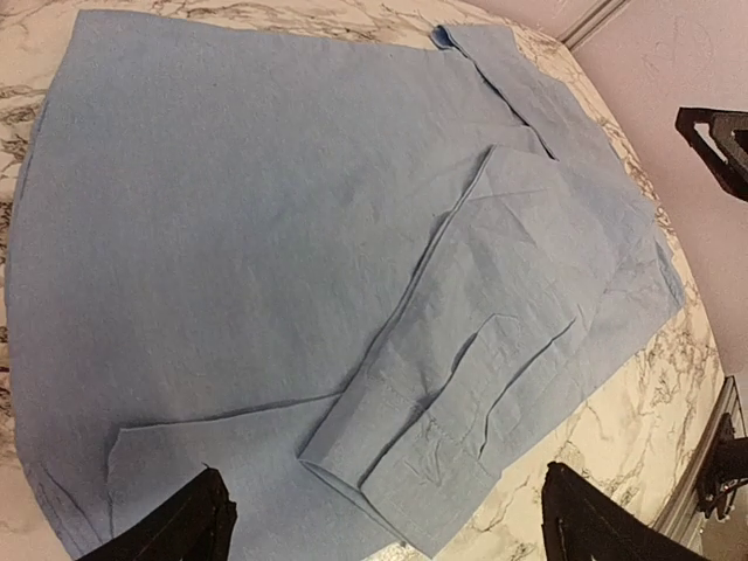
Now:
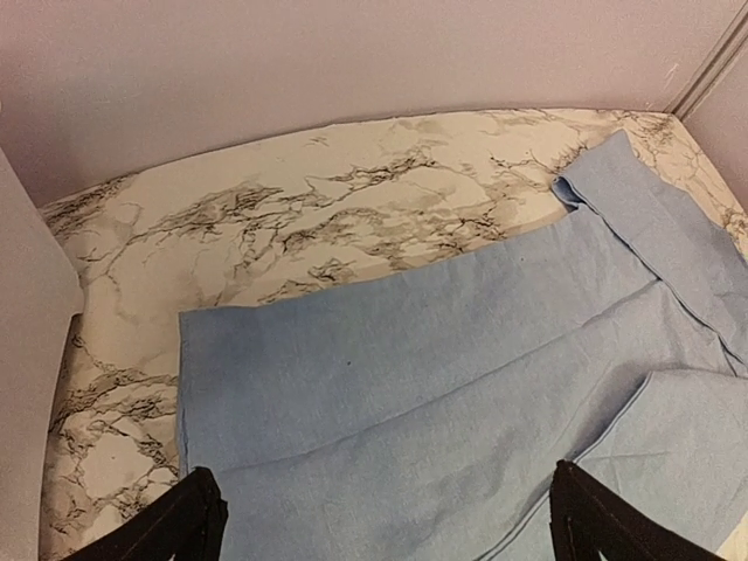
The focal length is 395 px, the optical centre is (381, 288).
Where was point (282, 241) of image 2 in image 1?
[186, 11]
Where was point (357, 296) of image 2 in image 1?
[235, 44]
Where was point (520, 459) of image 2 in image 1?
[373, 189]
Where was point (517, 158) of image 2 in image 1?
[404, 11]
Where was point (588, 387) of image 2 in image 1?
[447, 158]
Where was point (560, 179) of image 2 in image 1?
[439, 28]
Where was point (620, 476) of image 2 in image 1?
[484, 245]
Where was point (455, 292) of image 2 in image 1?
[324, 59]
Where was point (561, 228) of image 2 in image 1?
[432, 54]
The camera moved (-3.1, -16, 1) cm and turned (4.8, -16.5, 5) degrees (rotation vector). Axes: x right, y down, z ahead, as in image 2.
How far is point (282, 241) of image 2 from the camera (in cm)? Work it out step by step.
In image 1: (186, 11)
Lens distortion: too large to triangulate
Depth ≈ 29.0 cm
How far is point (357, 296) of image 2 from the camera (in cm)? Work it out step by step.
In image 1: (235, 44)
Lens distortion: too large to triangulate
Depth ≈ 27.2 cm
